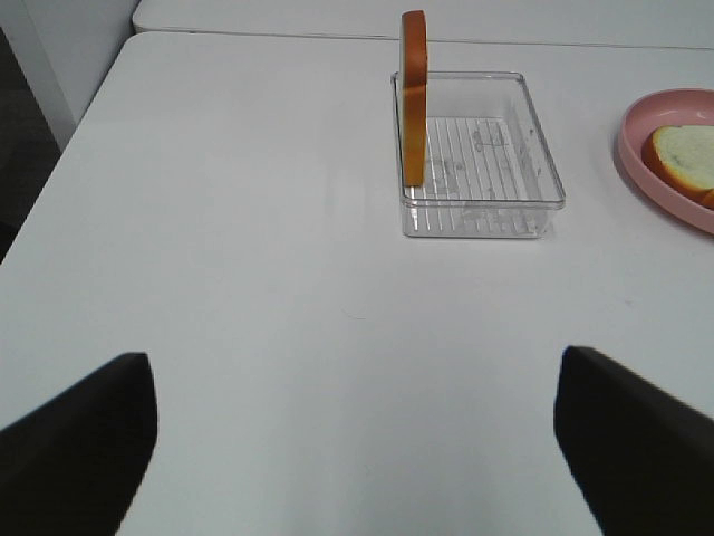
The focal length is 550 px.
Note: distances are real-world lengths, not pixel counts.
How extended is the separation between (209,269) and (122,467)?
1.157ft

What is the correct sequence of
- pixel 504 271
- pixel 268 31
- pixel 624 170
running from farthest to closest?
pixel 268 31 > pixel 624 170 > pixel 504 271

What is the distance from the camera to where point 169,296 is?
0.43 m

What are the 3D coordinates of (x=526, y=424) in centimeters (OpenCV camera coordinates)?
(11.4, 12.1, 37.0)

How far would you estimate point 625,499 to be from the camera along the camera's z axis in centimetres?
9.6

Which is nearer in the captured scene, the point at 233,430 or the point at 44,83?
the point at 233,430

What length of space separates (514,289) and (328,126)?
0.855ft

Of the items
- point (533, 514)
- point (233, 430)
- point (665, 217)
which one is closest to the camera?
point (533, 514)

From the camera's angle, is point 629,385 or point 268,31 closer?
point 629,385

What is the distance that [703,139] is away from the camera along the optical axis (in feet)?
1.75

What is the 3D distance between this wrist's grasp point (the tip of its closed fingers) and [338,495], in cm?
24.8

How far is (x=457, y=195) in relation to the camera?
20.29 inches

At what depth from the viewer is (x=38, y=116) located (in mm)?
574

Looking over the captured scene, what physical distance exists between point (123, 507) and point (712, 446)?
0.10 metres

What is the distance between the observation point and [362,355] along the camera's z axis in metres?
0.40

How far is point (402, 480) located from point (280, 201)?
264 millimetres

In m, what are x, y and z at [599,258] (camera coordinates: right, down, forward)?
(0.207, 0.012, 0.469)

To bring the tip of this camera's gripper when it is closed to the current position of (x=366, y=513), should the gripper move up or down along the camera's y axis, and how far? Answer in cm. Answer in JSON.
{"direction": "down", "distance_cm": 12.8}

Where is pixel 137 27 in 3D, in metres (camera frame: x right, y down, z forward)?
(-0.272, -0.271, 0.695)

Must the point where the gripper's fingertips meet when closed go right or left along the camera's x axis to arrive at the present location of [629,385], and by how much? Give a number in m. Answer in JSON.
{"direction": "right", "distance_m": 0.049}

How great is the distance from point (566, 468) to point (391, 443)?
0.11 metres

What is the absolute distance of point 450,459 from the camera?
352 millimetres

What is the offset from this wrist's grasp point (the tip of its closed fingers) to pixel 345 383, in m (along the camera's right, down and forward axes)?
(-0.007, 0.066, 0.264)

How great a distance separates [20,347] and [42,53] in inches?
10.79

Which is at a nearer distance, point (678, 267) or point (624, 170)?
point (678, 267)

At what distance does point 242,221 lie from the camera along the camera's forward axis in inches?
19.10

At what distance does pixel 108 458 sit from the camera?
99 mm
